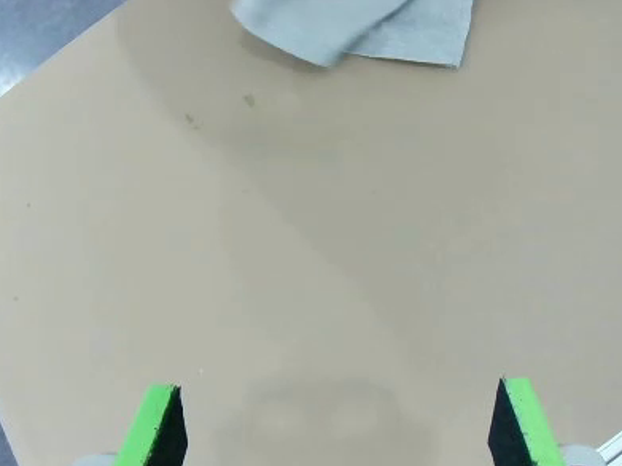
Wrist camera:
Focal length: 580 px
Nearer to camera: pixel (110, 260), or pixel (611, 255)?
pixel (611, 255)
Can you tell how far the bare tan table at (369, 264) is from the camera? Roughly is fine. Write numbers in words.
seventeen inches
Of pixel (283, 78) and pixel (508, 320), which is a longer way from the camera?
pixel (283, 78)
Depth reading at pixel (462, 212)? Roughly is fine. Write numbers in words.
seventeen inches
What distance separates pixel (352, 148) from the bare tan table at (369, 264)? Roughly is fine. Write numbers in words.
four inches
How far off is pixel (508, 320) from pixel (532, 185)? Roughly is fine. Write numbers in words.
four inches
